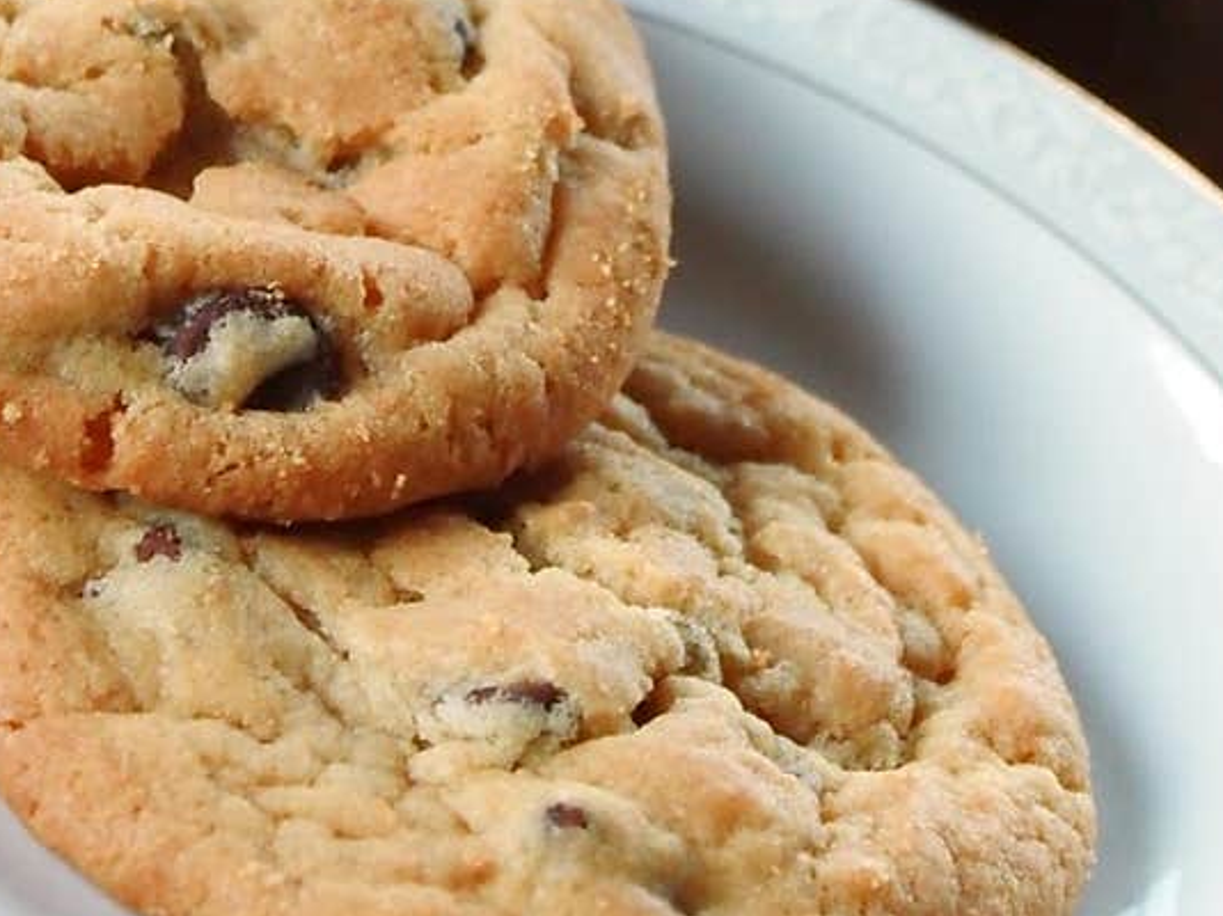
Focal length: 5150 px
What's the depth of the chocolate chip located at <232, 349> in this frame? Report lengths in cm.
About 32.3 centimetres from the camera.

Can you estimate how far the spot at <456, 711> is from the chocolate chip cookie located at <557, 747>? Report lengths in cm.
The distance is about 0.7 centimetres.

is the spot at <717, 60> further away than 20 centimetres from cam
yes

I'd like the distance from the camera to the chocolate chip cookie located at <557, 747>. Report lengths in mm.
About 322 millimetres.

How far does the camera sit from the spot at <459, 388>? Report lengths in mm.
The spot at <459, 388> sits about 328 millimetres away.

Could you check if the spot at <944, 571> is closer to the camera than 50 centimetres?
yes

